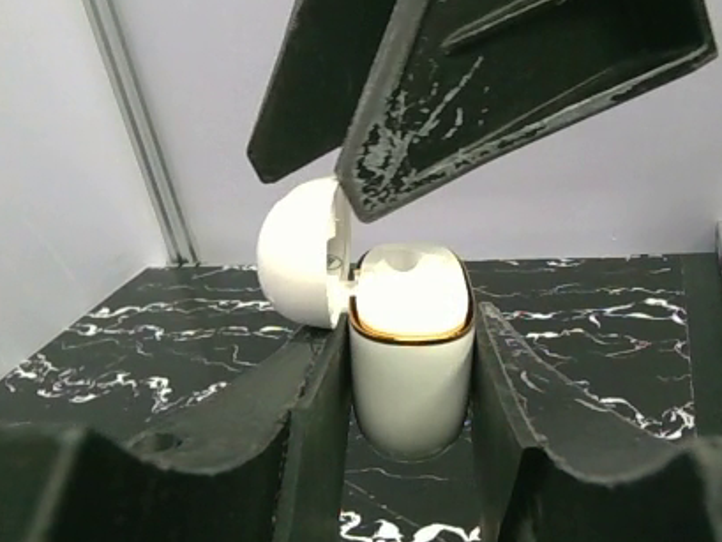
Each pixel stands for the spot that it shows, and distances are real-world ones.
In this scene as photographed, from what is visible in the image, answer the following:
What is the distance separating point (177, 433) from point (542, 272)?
0.696 metres

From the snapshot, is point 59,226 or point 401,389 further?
point 59,226

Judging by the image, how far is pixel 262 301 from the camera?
0.825 metres

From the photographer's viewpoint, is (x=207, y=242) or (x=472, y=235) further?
(x=207, y=242)

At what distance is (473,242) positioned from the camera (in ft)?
2.797

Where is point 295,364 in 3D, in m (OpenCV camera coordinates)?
(-0.010, 0.014, 0.107)

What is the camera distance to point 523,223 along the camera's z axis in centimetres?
83.8

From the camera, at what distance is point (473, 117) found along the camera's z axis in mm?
135

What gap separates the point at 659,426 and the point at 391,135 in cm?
45.0

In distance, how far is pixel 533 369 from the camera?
103 mm

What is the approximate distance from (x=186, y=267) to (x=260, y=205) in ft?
0.429

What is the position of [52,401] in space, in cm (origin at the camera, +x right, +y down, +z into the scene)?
(-30.8, 13.0, 72.1)

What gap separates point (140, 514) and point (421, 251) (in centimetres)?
9.5

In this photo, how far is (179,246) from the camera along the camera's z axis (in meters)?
1.033

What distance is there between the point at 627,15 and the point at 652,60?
1.1 cm

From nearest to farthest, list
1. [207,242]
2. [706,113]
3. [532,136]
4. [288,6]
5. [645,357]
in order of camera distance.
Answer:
[532,136] → [645,357] → [706,113] → [288,6] → [207,242]

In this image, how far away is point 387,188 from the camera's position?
0.437 feet

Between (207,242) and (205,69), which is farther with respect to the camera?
(207,242)

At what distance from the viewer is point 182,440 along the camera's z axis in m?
0.077

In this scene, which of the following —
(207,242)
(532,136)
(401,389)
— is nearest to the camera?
(401,389)

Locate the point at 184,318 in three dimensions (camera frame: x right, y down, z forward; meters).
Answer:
(-0.204, 0.054, 0.824)

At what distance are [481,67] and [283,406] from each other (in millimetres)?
79

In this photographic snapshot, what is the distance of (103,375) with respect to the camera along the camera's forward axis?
0.746 metres
